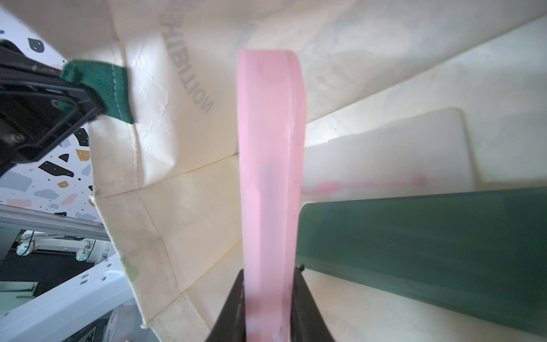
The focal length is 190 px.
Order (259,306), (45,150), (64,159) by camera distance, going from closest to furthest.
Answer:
(259,306) → (45,150) → (64,159)

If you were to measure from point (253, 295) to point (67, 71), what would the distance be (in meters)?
0.158

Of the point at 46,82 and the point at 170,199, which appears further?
the point at 170,199

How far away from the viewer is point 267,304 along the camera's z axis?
0.224 ft

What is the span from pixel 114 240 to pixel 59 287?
0.782 ft

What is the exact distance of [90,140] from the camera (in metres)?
0.138

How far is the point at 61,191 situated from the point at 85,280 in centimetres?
35.2

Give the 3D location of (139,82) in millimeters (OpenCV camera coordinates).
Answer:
(-84, -53, 125)

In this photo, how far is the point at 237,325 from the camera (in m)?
0.063

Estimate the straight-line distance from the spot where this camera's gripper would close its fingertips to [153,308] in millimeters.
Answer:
130

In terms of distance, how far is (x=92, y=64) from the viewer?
114mm

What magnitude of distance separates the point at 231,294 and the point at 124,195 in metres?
0.139

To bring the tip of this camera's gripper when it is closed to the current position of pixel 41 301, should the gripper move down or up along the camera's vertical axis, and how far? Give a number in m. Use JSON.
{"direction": "down", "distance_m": 0.114}

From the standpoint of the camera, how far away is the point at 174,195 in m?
0.198

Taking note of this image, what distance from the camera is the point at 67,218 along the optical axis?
1.692 ft

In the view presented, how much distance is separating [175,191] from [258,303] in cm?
16.4

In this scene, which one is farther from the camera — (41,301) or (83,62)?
(41,301)

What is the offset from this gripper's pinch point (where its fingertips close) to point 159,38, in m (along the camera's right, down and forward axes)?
(-0.066, -0.123, 0.019)

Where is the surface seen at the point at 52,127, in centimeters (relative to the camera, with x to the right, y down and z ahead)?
(-15.7, -2.8, 13.9)

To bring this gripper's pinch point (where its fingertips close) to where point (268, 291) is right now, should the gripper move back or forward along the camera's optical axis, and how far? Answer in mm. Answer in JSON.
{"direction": "back", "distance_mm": 29}

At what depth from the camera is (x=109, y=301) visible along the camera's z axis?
0.880 ft

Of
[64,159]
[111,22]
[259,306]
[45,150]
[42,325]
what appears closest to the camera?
[259,306]

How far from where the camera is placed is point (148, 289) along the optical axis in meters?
0.158

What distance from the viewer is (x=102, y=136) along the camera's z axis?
0.140 meters

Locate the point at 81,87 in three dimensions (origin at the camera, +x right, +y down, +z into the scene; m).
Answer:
(-0.117, -0.048, 0.119)

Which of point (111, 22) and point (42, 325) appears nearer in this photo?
point (111, 22)
